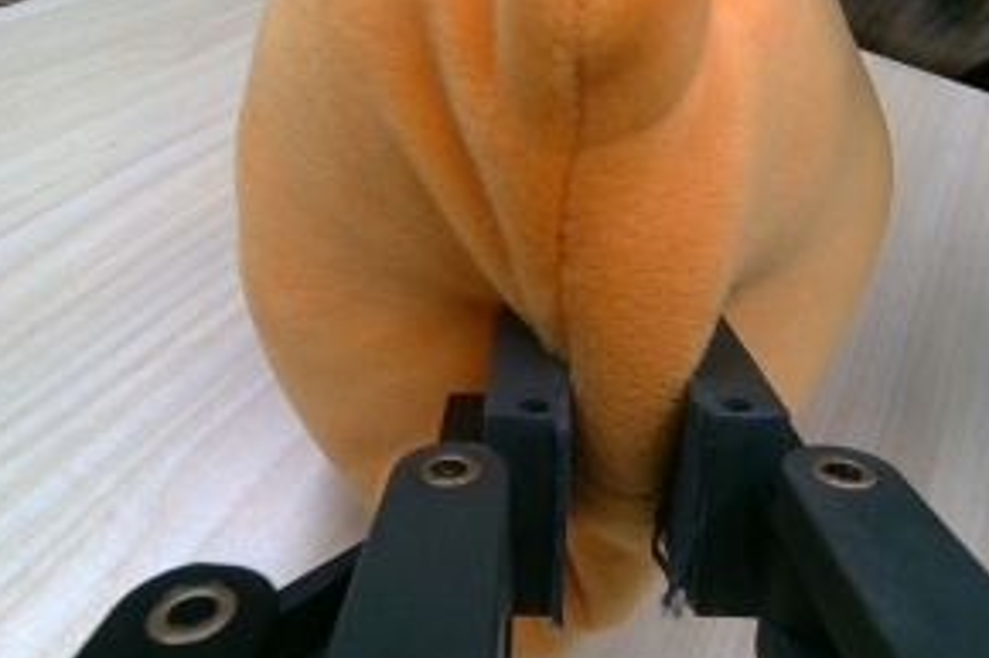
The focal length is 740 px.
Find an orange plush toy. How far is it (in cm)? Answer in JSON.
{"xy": [561, 131], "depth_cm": 7.2}
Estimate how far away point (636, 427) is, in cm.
8.5
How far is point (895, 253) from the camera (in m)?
0.253
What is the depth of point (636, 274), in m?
0.076
